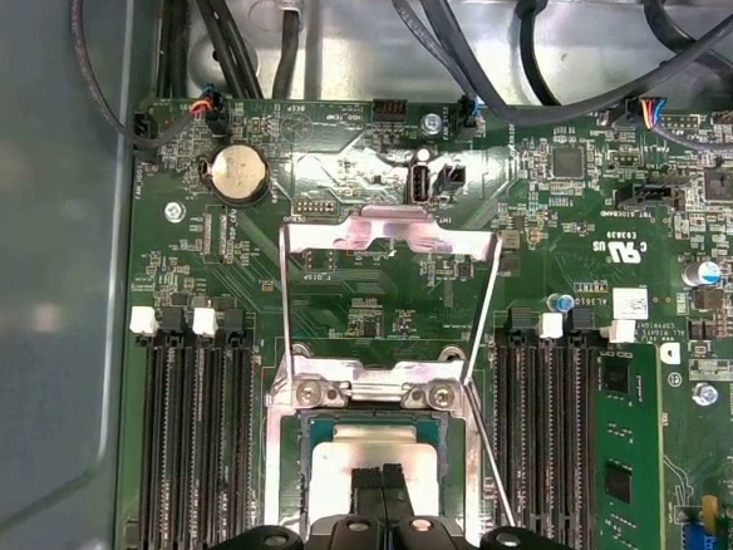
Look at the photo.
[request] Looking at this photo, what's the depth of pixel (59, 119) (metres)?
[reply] around 0.140 m
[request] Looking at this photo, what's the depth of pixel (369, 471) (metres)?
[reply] around 0.153 m
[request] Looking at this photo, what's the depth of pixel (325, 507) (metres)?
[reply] around 0.164 m
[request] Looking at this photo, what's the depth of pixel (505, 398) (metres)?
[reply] around 0.177 m
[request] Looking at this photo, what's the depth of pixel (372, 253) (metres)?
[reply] around 0.178 m
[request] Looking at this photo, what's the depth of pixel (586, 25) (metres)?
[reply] around 0.212 m
